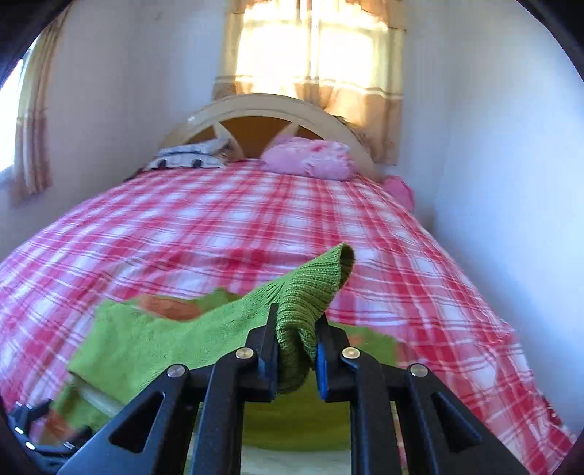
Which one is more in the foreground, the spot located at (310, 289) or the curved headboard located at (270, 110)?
spot located at (310, 289)
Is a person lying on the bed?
No, nobody is lying there.
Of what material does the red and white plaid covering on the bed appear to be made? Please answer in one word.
Fabric
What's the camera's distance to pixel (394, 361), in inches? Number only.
9.8
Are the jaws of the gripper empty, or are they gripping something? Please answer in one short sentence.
The jaws are gripping a raised portion of a green item.
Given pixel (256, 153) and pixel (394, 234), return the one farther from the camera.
pixel (256, 153)
